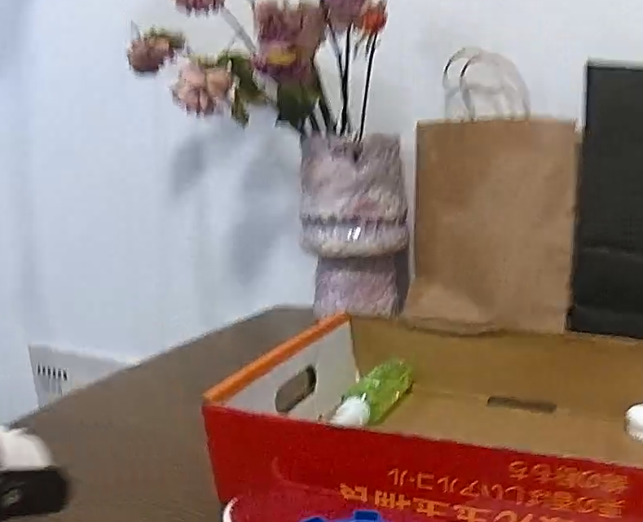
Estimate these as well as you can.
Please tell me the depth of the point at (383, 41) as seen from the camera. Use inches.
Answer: about 31.2 in
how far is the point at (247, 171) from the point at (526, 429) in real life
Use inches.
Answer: about 24.8 in
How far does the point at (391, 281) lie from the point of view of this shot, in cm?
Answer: about 76.7 cm
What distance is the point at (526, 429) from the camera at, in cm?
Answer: about 44.7 cm
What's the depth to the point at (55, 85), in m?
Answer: about 1.155 m
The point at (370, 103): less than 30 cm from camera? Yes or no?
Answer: no
